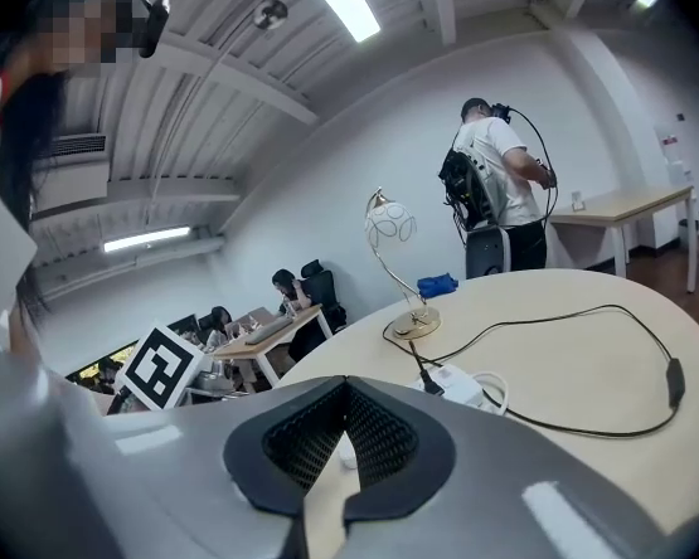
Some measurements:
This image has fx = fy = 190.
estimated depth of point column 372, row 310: 209 centimeters.
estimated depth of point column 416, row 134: 148 centimeters.
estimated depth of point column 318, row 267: 223 centimeters.
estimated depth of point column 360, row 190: 185 centimeters.
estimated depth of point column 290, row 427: 6 centimeters.
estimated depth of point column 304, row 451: 7 centimeters.
